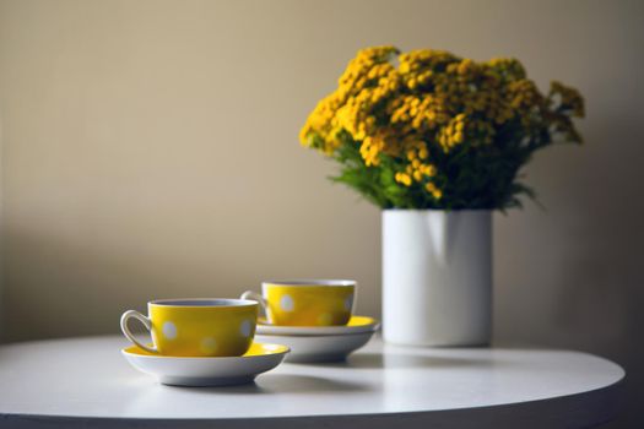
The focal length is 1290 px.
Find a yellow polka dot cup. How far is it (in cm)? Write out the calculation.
Position in the image: (196, 326)
Opposite edges: (120, 327), (255, 325)
Span in pixels = √((255 − 120)² + (327 − 325)²) = 135 px
Actual span ≈ 11.7 cm
Distance = focal length × actual span ÷ span in pixels = 1290 × 11.7 ÷ 135 = 111.8 cm
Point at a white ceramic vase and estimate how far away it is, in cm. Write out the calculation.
Position in the image: (437, 277)
Opposite edges: (436, 210), (438, 345)
Span in pixels = √((438 − 436)² + (345 − 210)²) = 135 px
Actual span ≈ 15.1 cm
Distance = focal length × actual span ÷ span in pixels = 1290 × 15.1 ÷ 135 = 144.3 cm
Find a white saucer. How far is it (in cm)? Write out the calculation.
Position in the image: (207, 365)
Opposite edges: (134, 367), (281, 362)
Span in pixels = √((281 − 134)² + (367 − 362)²) = 147 px
Actual span ≈ 12.6 cm
Distance = focal length × actual span ÷ span in pixels = 1290 × 12.6 ÷ 147 = 110.6 cm
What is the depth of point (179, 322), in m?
1.116
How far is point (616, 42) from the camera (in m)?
1.687
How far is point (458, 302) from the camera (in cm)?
144.1
